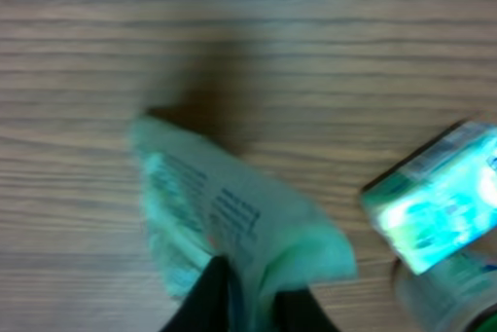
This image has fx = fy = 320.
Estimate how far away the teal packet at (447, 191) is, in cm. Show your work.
Physical size ≈ 5.4 cm
Edge pixels: (420, 150), (479, 237)
Size in the image = √((479 - 420)² + (237 - 150)²) = 105 px
Distance = focal length × physical size / size in the image = 320 × 5.4 / 105 = 16.5 cm
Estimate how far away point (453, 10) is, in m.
0.16
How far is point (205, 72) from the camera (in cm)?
15.4
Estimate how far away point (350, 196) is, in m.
0.19
